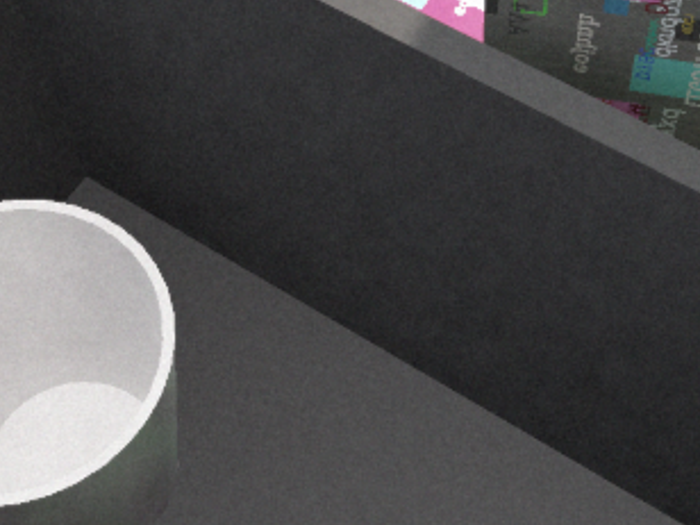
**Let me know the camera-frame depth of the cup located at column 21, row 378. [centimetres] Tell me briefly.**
47.1 cm.

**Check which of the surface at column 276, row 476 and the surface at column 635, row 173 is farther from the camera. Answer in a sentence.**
The more distant is the surface at column 276, row 476.

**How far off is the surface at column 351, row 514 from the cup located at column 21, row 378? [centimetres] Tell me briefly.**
roughly 11.1 cm

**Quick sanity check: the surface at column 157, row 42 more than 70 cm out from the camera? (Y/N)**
N

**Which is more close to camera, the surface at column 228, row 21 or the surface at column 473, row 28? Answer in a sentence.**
The closer one is the surface at column 228, row 21.

